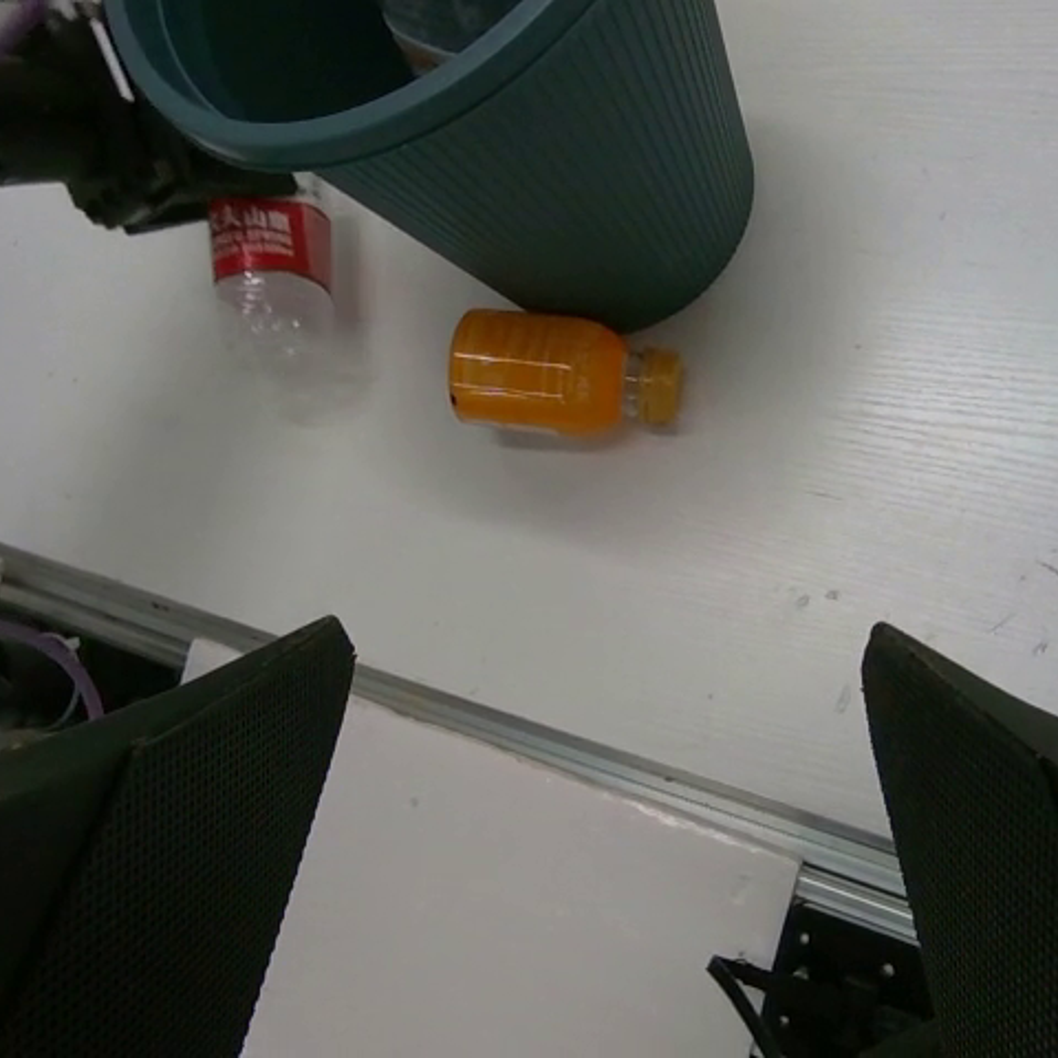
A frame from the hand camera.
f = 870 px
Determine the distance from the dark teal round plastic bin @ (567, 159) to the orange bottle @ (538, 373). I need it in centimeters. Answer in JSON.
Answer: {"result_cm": 13.5}
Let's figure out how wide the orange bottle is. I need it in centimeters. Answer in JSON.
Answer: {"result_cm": 5.8}
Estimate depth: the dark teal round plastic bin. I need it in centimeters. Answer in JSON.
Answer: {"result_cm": 31.6}
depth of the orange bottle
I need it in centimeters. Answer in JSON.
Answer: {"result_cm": 43.6}
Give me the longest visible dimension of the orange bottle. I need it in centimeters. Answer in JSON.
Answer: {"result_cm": 12.0}
